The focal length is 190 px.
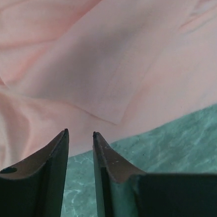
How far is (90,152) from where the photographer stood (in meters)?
0.222

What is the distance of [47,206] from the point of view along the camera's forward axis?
0.077 m

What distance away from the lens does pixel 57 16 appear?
0.160 metres

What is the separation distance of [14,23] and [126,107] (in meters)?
0.131

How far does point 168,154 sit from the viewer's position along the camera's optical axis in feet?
0.822

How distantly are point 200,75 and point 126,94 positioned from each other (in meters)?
0.083

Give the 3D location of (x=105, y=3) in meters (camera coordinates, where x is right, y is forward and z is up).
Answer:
(-0.003, 0.166, 0.089)

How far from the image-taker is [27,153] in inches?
8.00

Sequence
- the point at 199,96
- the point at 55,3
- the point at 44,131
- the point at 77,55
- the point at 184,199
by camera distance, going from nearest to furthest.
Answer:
the point at 184,199, the point at 55,3, the point at 77,55, the point at 44,131, the point at 199,96

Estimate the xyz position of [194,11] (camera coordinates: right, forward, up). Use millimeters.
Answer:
(78, 187, 90)

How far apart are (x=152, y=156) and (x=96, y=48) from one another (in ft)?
0.489

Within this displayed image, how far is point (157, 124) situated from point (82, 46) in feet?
0.399

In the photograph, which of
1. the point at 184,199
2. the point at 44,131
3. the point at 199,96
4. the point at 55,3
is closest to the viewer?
the point at 184,199

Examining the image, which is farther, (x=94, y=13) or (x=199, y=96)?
(x=199, y=96)

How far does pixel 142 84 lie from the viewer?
0.204m

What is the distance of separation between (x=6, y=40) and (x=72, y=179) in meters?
0.170

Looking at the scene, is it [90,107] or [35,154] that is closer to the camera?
[35,154]

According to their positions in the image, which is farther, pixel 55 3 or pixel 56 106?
pixel 56 106

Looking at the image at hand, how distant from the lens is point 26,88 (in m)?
0.177

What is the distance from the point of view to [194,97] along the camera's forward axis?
0.225 meters

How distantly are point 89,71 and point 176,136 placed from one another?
0.442 ft

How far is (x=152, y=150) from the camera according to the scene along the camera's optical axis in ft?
0.795

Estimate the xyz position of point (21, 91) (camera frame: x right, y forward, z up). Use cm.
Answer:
(-8.3, 17.6, 1.6)
